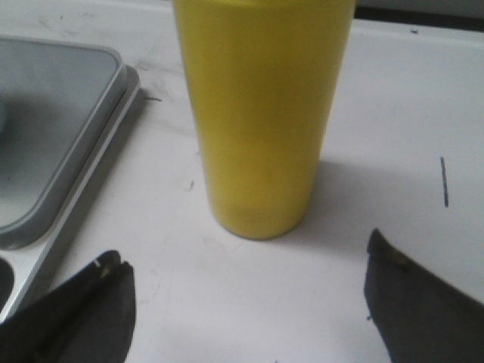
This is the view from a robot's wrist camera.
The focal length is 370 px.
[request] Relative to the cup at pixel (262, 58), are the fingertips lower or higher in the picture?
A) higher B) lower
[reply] B
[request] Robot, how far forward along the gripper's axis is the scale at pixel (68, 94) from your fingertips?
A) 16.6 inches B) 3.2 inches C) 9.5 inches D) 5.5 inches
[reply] D
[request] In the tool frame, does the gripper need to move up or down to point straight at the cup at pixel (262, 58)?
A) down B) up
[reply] B
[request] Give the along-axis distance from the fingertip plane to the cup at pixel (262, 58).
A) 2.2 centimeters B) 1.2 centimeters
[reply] A
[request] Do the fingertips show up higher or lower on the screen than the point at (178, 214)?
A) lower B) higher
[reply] A
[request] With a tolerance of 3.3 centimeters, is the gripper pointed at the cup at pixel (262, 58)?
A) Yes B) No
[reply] B
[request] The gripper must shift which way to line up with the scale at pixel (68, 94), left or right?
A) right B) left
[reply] B
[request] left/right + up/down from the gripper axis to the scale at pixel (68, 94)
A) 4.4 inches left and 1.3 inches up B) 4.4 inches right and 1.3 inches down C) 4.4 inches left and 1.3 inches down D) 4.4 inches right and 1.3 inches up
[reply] A
